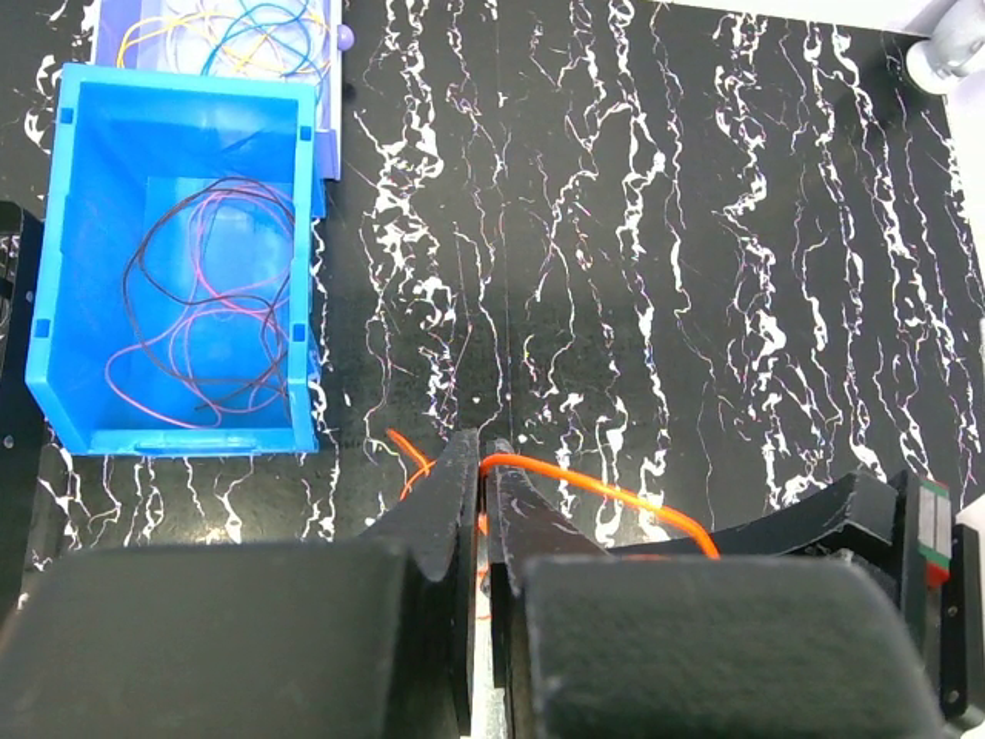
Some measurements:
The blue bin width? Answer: around 149 mm
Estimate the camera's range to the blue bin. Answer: around 426 mm
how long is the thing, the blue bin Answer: around 245 mm
